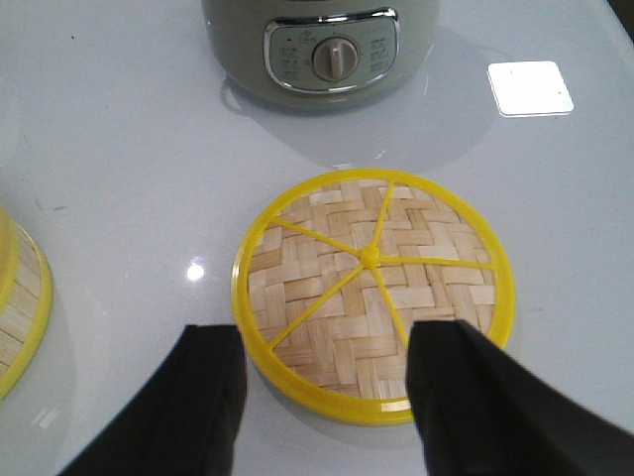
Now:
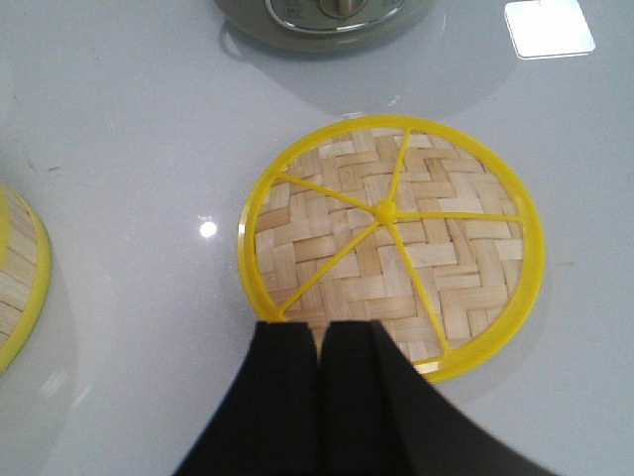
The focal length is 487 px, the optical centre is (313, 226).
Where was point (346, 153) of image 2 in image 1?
[335, 201]
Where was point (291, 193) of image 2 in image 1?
[283, 237]
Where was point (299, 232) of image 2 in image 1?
[290, 273]
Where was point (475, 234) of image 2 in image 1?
[451, 279]
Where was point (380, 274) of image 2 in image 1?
[364, 314]
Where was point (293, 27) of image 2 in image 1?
[290, 87]
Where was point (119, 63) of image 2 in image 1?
[126, 112]
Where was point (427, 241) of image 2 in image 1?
[407, 284]
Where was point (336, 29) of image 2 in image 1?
[328, 90]
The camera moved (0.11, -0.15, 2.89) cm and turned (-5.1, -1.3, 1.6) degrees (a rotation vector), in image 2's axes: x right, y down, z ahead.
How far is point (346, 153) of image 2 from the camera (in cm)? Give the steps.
Match in image 1: (335, 201)
Lens distortion: small
Without the rotation = (335, 201) rotated by (5.1, 1.3, -1.6) degrees = (345, 156)
Parallax in y = 156 - 153 = 3 px, too small to triangulate
Estimated depth ≈ 38.8 cm
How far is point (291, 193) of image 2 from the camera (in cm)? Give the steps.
Match in image 1: (283, 237)
Lens distortion: small
Without the rotation = (283, 237) rotated by (5.1, 1.3, -1.6) degrees = (294, 194)
Parallax in x = 294 - 291 = 3 px, too small to triangulate
Estimated depth ≈ 37.6 cm
